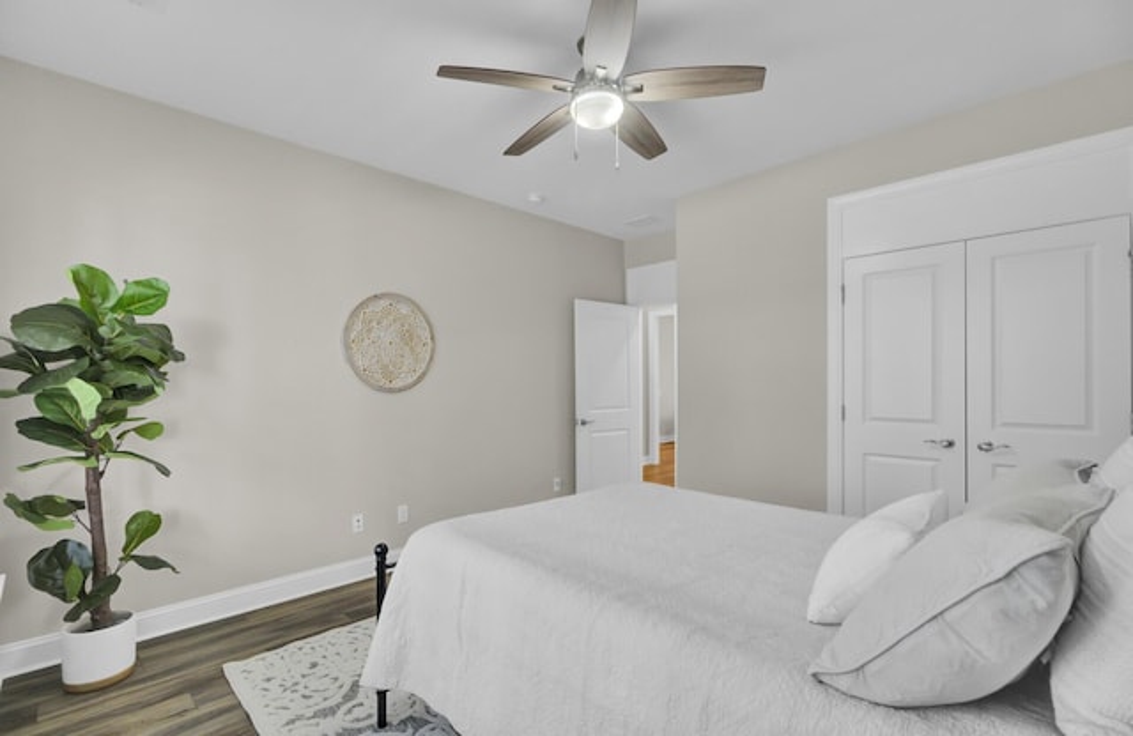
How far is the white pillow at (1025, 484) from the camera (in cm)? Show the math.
Edge pixels: (972, 495), (1094, 467)
Real size ≈ 35.7 cm
Size in pixels = sqrt((1094 - 972)^2 + (495 - 467)^2) = 125 px
Focal length ≈ 550 px
Depth = focal length * real size / size in pixels = 550 * 35.7 / 125 = 157.1 cm
